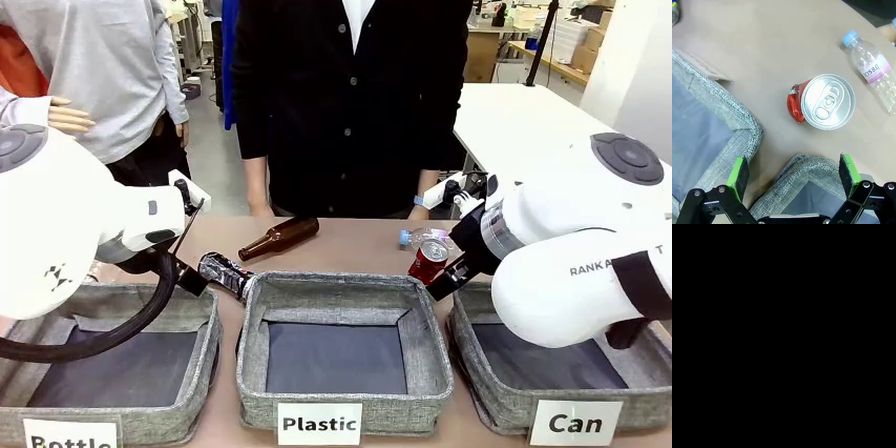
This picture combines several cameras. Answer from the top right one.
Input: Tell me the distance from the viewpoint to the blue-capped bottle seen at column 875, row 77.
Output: 0.250 m
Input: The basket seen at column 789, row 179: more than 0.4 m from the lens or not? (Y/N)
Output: N
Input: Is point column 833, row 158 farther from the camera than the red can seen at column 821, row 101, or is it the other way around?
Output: point column 833, row 158
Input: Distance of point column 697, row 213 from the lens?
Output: 0.073 m
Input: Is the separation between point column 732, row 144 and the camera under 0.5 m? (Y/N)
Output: Y
